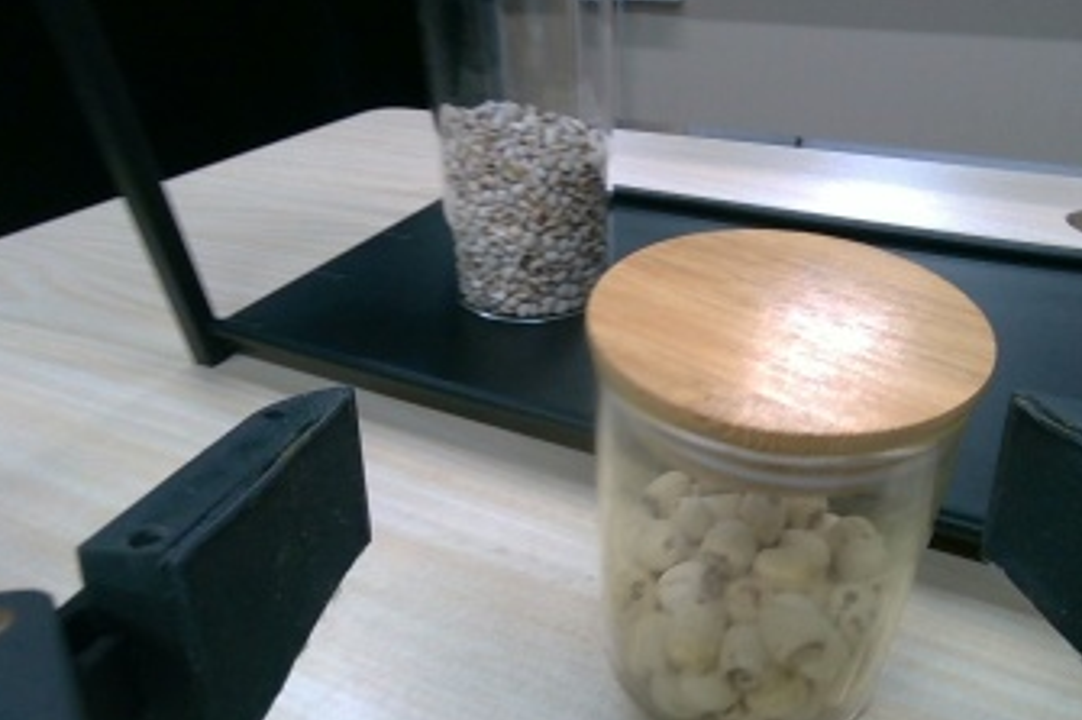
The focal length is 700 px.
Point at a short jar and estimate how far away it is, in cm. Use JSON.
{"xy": [789, 479], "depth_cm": 11.1}
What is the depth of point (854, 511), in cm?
11.4
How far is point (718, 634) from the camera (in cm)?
13.2
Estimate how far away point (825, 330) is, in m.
0.130
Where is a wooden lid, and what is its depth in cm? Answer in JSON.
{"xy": [792, 330], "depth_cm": 13.0}
